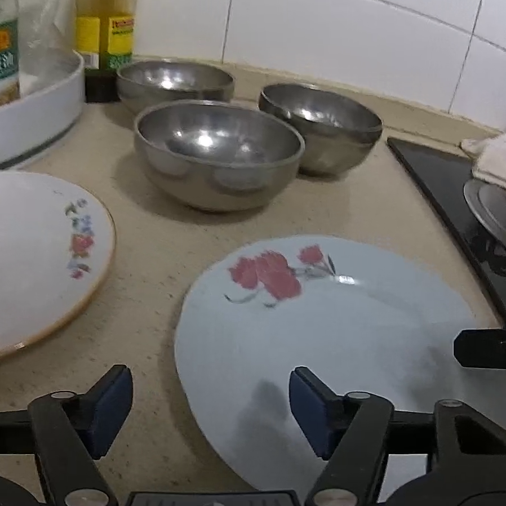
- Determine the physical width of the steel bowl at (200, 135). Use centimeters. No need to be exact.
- 10 centimeters
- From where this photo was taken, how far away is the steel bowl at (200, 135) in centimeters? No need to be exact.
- 30 centimeters
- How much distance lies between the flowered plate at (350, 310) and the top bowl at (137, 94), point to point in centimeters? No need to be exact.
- 26 centimeters
